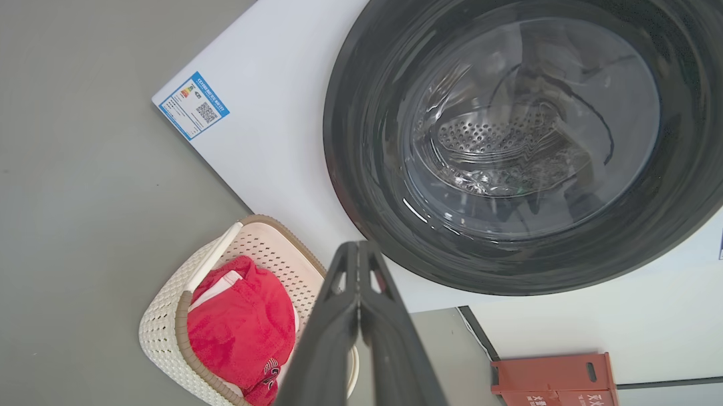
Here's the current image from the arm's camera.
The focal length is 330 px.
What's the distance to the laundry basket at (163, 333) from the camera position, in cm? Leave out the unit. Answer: 35.9
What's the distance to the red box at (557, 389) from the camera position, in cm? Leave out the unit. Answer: 160.7
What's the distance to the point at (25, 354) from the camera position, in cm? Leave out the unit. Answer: 33.7
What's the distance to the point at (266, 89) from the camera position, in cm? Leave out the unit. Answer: 46.4
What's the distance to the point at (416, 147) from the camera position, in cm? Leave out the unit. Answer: 46.5
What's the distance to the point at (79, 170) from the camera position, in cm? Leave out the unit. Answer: 43.6
